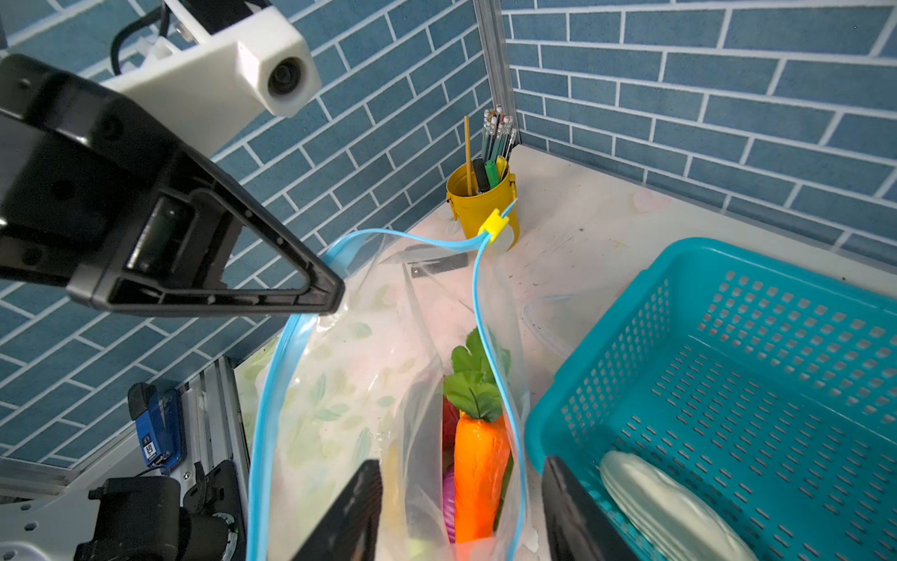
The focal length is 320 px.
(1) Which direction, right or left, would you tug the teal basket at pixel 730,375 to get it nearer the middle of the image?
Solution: left
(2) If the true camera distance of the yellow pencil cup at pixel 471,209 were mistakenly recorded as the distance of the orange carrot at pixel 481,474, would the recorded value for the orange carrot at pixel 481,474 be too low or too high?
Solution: too high
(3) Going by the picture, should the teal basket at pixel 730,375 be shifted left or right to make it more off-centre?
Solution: right
